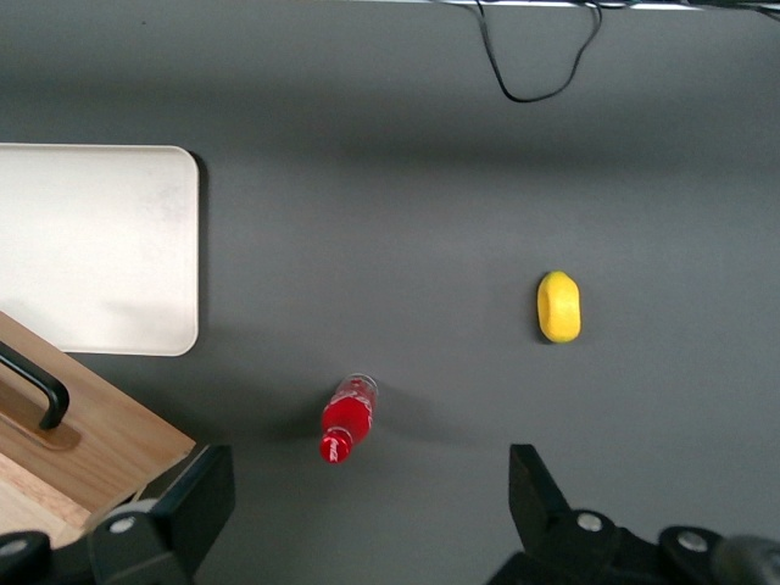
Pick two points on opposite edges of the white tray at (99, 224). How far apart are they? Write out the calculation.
Real size ≈ 27.1 cm
Opposite edges: (97, 353), (99, 147)
Size in the image = √((99 - 97)² + (353 - 147)²) = 206 px
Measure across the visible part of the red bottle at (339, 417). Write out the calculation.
Real size ≈ 5.1 cm
Opposite edges: (323, 414), (370, 423)
Size in the image = √((370 - 323)² + (423 - 414)²) = 48 px
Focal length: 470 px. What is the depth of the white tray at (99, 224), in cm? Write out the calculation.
Depth = focal length × real size / size in the image = 470 × 27.1 / 206 = 61.8 cm
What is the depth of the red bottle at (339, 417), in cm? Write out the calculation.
Depth = focal length × real size / size in the image = 470 × 5.1 / 48 = 49.9 cm
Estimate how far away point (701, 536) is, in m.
0.088
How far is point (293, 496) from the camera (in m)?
0.626
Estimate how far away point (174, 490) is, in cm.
11.2
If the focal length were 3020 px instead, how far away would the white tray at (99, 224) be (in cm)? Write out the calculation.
Depth = focal length × real size / size in the image = 3020 × 27.1 / 206 = 397.3 cm
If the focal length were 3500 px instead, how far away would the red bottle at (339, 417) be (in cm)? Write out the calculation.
Depth = focal length × real size / size in the image = 3500 × 5.1 / 48 = 371.9 cm
